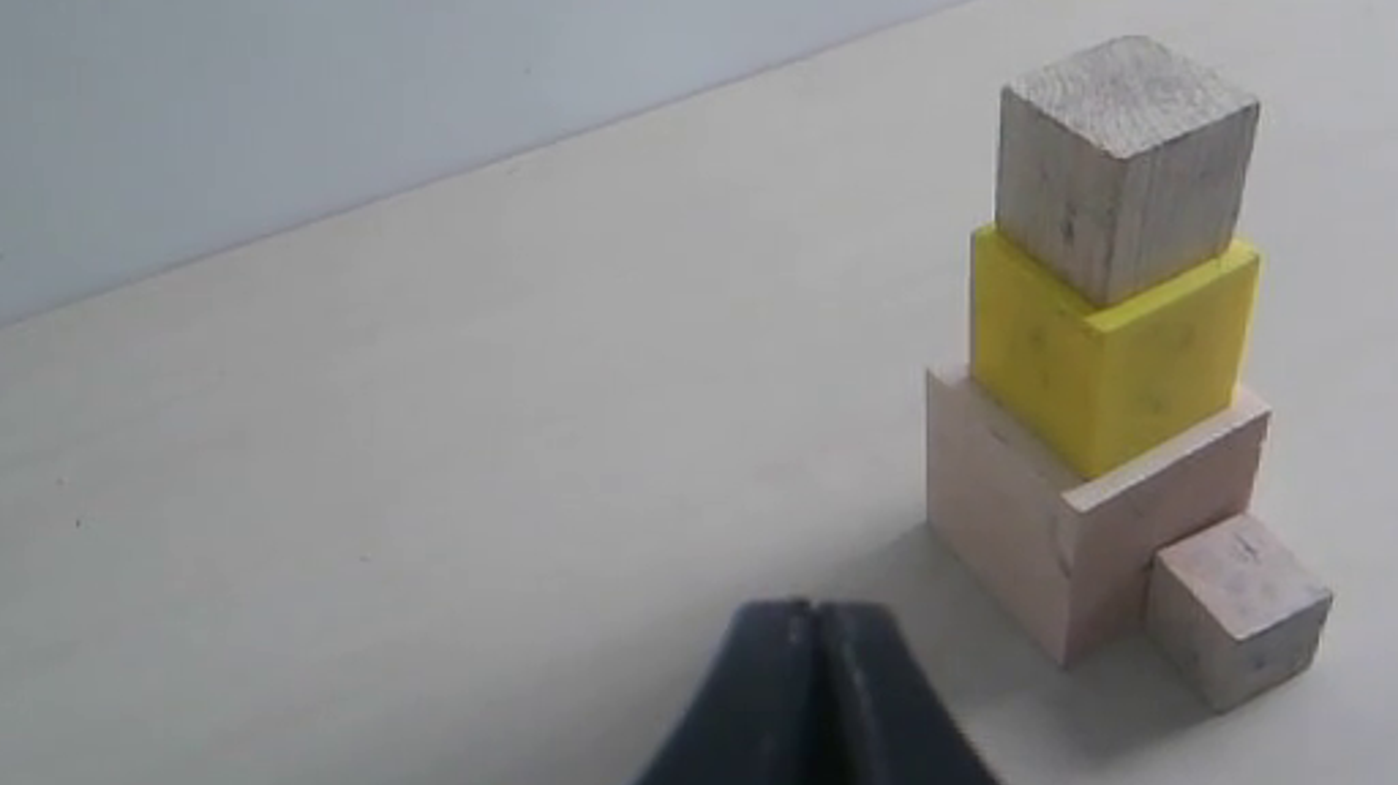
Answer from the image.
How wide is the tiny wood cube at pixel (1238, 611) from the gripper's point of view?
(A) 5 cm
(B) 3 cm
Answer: A
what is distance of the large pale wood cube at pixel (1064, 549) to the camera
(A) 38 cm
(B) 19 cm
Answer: A
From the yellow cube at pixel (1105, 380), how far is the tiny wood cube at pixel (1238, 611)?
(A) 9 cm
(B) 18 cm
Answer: A
